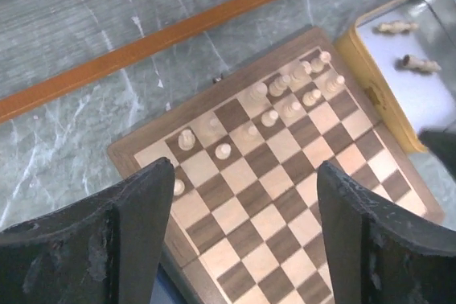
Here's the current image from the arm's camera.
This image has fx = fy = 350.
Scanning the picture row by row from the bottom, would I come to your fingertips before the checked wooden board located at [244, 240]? No.
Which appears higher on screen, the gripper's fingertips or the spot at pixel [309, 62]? The spot at pixel [309, 62] is higher in the frame.
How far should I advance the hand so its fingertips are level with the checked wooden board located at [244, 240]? It's 0.055 m.
